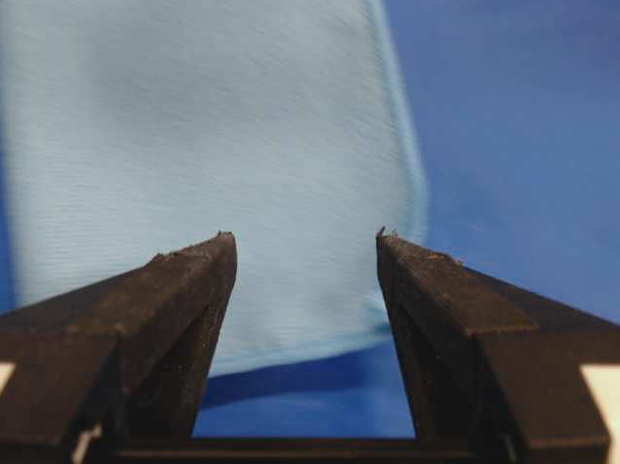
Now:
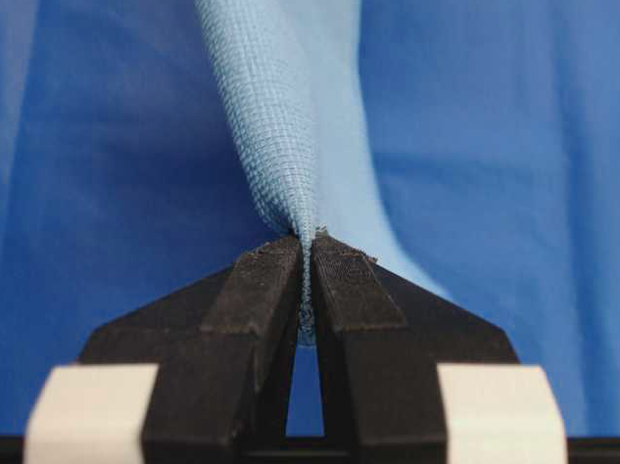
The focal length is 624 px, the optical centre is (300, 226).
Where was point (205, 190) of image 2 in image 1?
out of view
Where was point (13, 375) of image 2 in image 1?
out of view
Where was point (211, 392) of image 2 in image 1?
on the gripper
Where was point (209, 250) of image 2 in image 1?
out of view
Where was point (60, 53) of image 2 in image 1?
out of view
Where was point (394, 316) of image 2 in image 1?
on the gripper
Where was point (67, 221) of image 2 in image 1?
out of view
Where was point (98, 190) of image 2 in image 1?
out of view
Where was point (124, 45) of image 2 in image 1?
out of view
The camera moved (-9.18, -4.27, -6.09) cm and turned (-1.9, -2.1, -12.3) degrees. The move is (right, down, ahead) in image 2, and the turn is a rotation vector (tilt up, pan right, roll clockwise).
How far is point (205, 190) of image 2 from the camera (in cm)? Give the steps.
Same point in image 1: out of view, so can't triangulate
Depth by eye ≈ 31.9 cm
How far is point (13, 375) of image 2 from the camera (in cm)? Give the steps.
Same point in image 1: out of view, so can't triangulate
Depth by eye ≈ 30.2 cm
